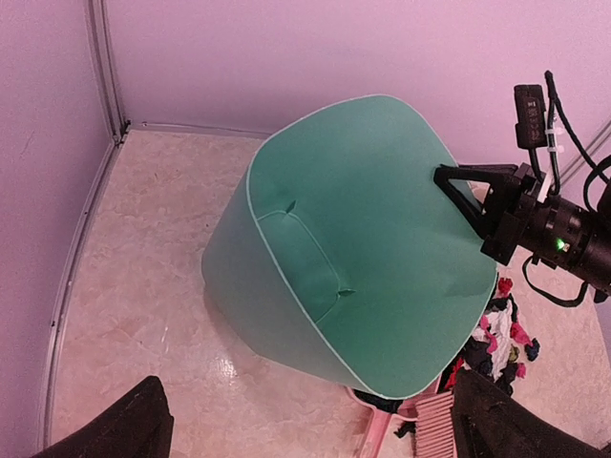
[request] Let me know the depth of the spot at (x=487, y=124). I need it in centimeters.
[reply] 67.1 centimeters.
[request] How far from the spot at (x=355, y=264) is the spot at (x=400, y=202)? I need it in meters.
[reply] 0.120 meters.
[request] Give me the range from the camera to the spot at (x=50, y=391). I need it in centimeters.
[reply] 33.9 centimeters.
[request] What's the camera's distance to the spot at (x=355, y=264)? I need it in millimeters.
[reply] 443 millimeters.
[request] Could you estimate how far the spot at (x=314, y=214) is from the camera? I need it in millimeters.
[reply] 459 millimeters.
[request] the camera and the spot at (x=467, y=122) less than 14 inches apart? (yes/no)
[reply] No.
